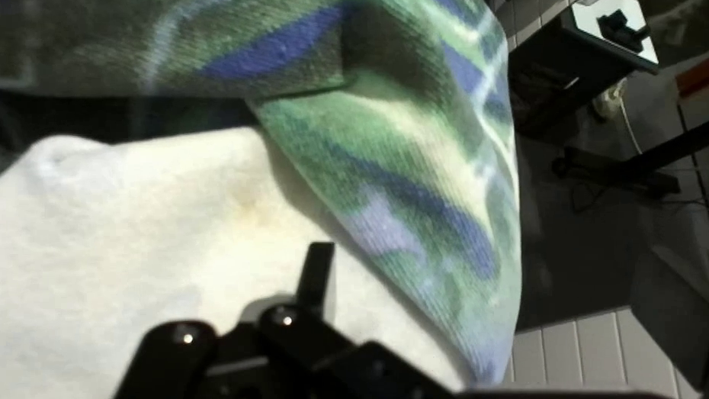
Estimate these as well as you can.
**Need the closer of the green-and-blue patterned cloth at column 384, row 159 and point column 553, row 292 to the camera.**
the green-and-blue patterned cloth at column 384, row 159

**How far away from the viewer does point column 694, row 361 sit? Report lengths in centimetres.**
12.7 centimetres from the camera.

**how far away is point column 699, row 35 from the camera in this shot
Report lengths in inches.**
Roughly 74.5 inches.

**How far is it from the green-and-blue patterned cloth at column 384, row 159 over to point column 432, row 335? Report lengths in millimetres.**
Close to 66 millimetres.

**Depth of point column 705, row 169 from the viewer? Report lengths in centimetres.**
Roughly 221.2 centimetres from the viewpoint.

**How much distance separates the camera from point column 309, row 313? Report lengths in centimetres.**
It's roughly 11.7 centimetres from the lens.

